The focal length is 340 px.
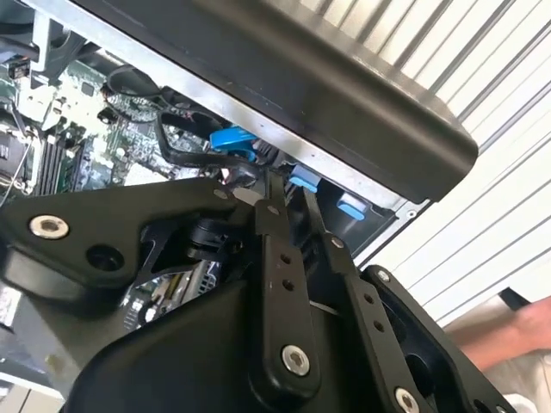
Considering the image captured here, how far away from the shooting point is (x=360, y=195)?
6.87 inches

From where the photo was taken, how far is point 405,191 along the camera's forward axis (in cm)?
16.9

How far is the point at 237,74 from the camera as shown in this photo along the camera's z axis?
14.6cm

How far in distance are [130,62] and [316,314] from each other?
13.0 centimetres

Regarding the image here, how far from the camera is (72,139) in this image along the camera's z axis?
350mm

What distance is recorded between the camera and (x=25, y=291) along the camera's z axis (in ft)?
0.219

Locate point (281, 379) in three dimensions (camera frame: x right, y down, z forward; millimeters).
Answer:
(1, 31, 60)

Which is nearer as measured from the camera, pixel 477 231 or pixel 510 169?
pixel 510 169

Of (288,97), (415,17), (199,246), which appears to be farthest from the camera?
(415,17)

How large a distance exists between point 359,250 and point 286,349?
0.485 ft

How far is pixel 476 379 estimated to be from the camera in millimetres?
87

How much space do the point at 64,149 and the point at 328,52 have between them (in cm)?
30.2

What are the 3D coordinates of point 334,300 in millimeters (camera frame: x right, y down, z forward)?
(18, 28, 100)

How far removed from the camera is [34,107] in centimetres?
33.5

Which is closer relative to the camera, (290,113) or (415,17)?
(290,113)

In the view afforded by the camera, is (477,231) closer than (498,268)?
Yes

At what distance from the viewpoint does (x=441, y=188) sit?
165mm

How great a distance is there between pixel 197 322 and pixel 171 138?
29.0 centimetres

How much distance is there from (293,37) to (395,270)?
35.9cm

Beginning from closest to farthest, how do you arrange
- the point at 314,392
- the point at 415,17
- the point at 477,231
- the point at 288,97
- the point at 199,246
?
the point at 314,392 → the point at 199,246 → the point at 288,97 → the point at 415,17 → the point at 477,231

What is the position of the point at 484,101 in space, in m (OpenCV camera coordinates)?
(0.185, -0.091, 0.297)

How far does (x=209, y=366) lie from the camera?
65mm
